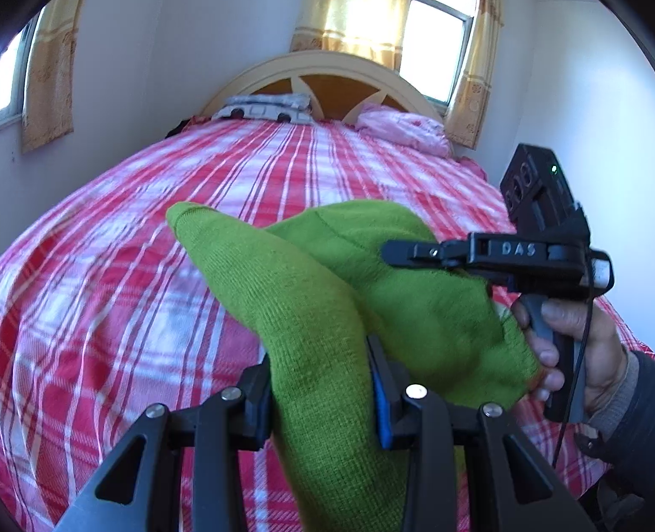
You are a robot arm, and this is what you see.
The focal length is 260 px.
**Identify whichever of the grey patterned pillow at (263,107) and the green knitted garment at (313,310) lies farther from the camera.**
The grey patterned pillow

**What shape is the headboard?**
The headboard has a rounded, arched top.

**Give me the range from the camera to the spot at pixel (364,436). In m, please.**
Approx. 0.076 m

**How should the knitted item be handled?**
Grip gently, avoid snagging

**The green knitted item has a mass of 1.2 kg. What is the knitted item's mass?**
1.2 kg

**How much distance separates the camera from the spot at pixel (396,104) in m?**
Approx. 1.502 m

**What is the depth value of the bed at (118,284) in m?**
Approx. 0.204 m

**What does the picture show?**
Grippers hold a green knitted item in front of a bed with a red-and-white plaid cover, in a room with curtained windows.

